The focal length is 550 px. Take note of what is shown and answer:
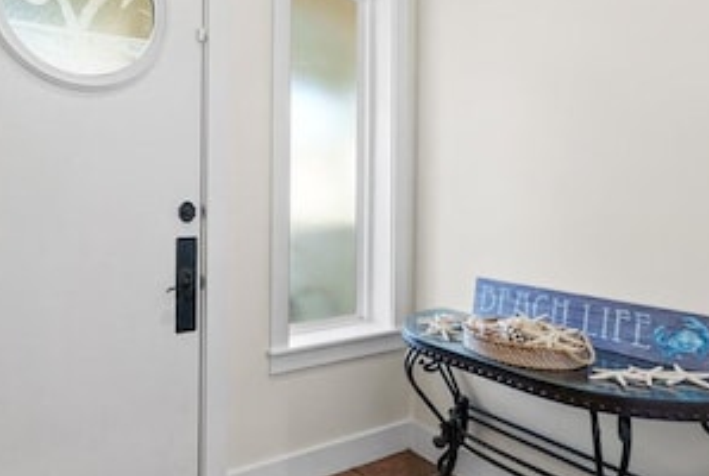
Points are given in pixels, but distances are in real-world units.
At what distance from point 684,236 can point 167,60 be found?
192cm

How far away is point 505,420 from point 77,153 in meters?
1.99

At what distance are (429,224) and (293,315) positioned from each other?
0.80 m

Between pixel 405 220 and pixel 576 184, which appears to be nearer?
pixel 576 184

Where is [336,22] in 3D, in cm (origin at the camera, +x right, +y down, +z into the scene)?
(-10, -109, 262)

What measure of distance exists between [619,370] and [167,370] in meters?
1.60

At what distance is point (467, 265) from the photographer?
8.36 ft

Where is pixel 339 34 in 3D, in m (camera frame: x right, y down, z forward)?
(-0.09, -1.03, 2.64)

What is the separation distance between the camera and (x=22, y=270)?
181 centimetres

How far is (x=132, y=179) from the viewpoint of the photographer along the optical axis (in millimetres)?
1990

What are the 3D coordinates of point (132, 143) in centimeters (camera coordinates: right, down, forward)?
(-84, -36, 198)

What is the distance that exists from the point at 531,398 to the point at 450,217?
0.84 meters

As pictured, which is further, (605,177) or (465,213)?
(465,213)

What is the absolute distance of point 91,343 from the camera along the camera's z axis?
1967 millimetres

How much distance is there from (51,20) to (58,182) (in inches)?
22.2

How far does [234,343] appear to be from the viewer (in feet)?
7.55

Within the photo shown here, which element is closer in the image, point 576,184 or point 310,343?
point 576,184

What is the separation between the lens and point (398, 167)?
271 centimetres

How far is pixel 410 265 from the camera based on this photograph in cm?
281

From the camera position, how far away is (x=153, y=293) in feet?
6.83

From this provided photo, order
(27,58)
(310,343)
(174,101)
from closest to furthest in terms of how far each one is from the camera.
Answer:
(27,58) < (174,101) < (310,343)

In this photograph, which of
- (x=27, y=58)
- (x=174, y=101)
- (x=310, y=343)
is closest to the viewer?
(x=27, y=58)

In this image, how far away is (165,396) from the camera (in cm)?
215
